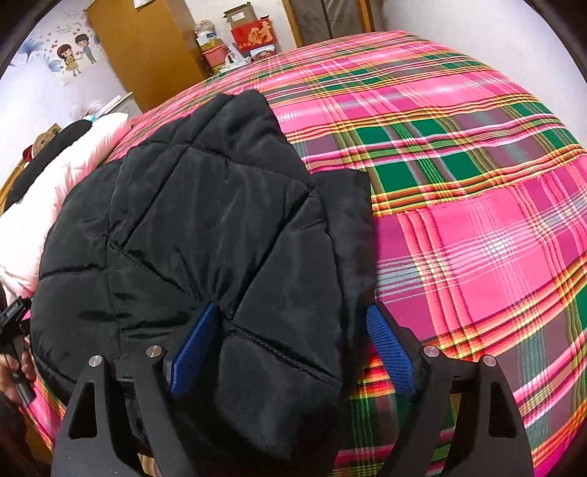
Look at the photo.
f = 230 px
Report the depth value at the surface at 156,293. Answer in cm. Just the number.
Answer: 11.6
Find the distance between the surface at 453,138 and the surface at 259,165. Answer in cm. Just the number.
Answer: 23.8
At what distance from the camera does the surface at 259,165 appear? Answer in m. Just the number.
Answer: 0.130
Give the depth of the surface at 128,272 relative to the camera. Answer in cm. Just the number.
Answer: 12.0
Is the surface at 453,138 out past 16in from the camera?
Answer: No.
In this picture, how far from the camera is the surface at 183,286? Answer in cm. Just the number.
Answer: 11.7
